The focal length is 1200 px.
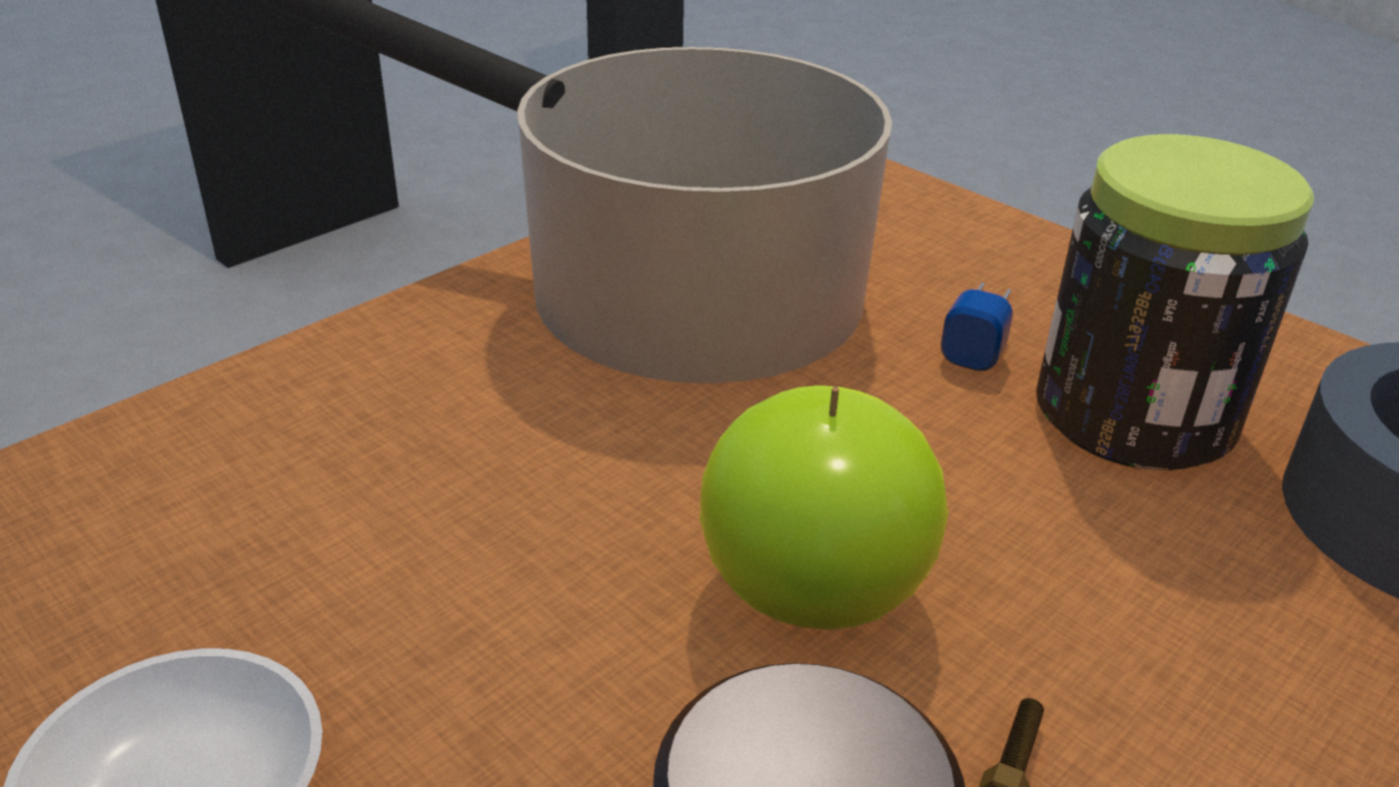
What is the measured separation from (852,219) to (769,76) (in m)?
0.132

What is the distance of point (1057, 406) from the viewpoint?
0.500 m

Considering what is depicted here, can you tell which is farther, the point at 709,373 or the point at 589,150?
the point at 589,150

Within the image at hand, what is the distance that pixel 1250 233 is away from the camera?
0.426m

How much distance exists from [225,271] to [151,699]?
225.5 centimetres

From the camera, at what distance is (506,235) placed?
8.548 ft

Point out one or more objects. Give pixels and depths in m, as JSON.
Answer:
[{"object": "charger", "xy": [976, 329], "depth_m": 0.535}, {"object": "jar", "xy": [1172, 299], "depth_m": 0.441}]

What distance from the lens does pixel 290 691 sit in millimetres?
362

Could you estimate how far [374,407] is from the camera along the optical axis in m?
0.513

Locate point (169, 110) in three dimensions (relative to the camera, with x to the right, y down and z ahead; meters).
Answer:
(-1.383, -0.739, 3.123)

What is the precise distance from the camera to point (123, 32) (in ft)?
11.820

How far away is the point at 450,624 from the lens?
411mm

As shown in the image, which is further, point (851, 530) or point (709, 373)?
point (709, 373)

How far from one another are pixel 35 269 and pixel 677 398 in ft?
7.696

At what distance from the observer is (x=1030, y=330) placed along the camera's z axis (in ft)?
1.899

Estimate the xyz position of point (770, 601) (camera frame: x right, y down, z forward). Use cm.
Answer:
(2.3, 6.7, 38.4)

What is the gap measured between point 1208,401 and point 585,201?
261 mm

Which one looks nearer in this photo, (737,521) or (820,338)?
(737,521)
